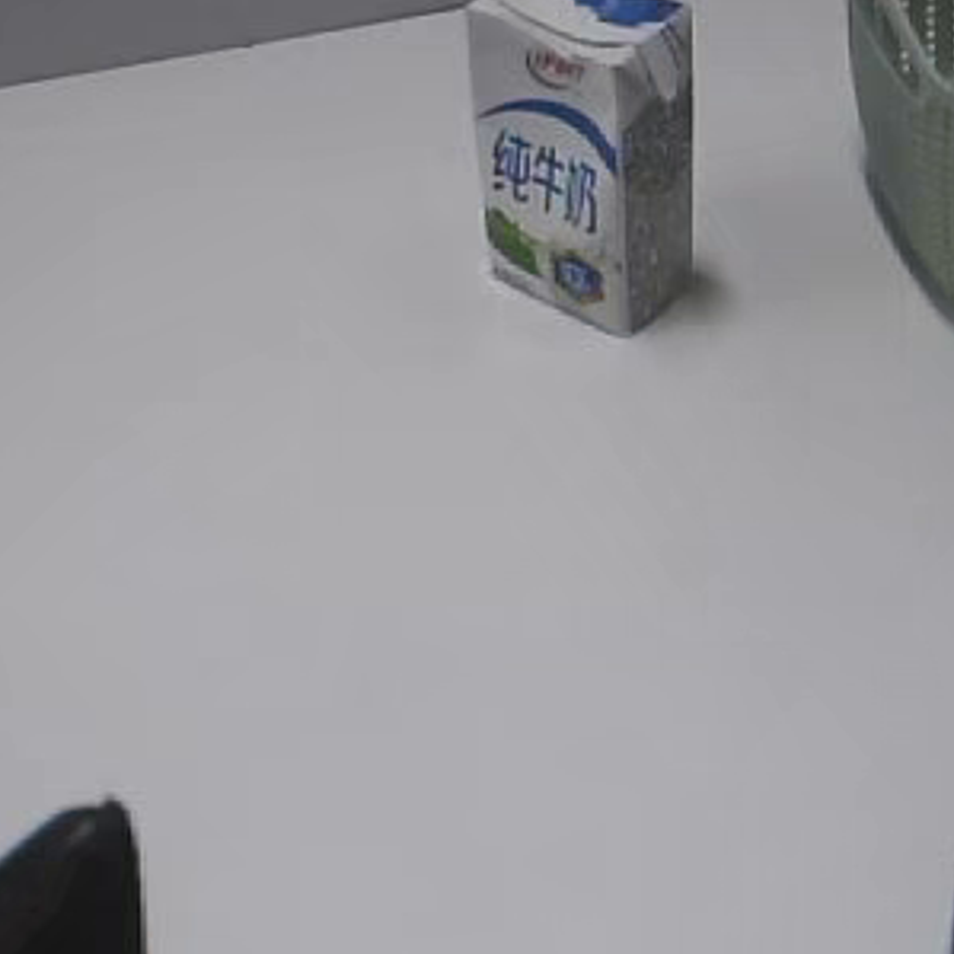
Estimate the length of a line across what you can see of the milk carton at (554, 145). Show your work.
Real span ≈ 6.9 cm
Edges: (477, 145), (690, 145)
Span in the image = 690 − 477 = 213 px
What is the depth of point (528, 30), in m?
0.465
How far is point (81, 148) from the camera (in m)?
0.640
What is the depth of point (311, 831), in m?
0.403
